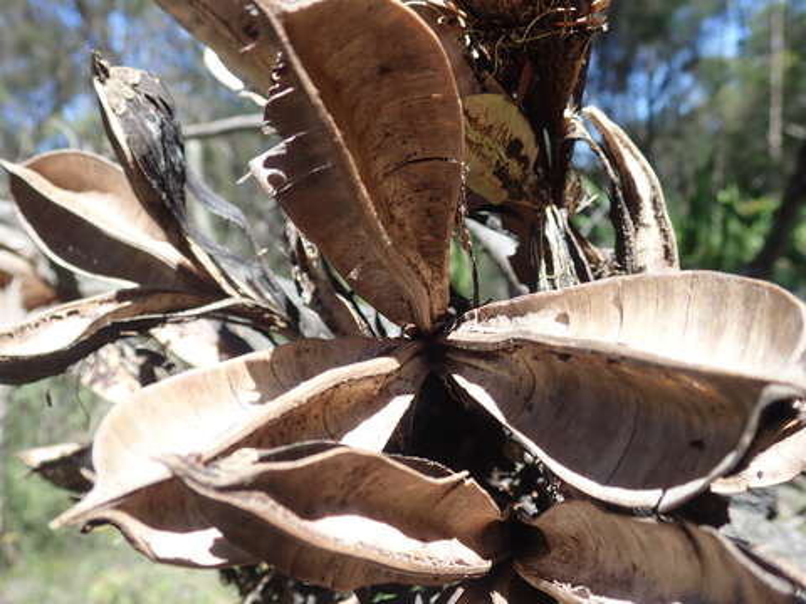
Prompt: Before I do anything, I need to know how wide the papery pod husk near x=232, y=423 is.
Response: Something like 3.3 cm.

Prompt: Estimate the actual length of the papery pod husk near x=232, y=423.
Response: 7.0 cm or so.

